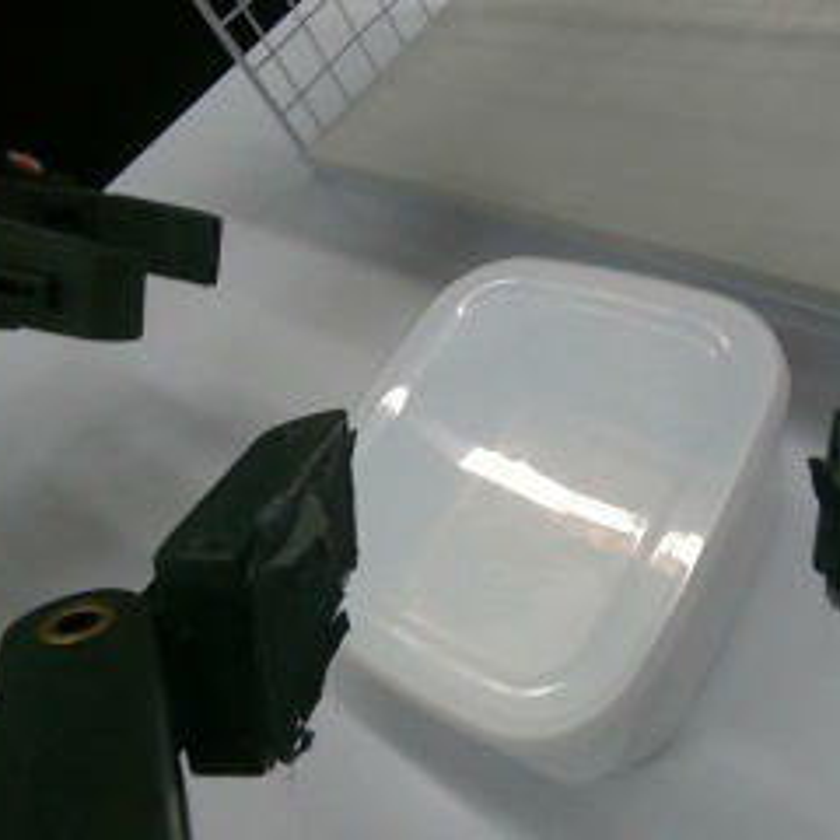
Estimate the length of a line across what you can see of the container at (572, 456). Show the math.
Actual span ≈ 12.6 cm
Opposite edges: (442, 720), (661, 282)
Span in pixels = sqrt((661 - 442)^2 + (720 - 282)^2) = 490 px
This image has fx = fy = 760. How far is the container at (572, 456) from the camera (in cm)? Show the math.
Distance = focal length * actual span / span in pixels = 760 * 12.6 / 490 = 19.5 cm
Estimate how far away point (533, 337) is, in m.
0.22
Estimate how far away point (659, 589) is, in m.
0.17
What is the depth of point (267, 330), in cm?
36.7
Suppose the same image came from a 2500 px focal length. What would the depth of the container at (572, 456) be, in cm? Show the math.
Distance = focal length * actual span / span in pixels = 2500 * 12.6 / 490 = 64.3 cm
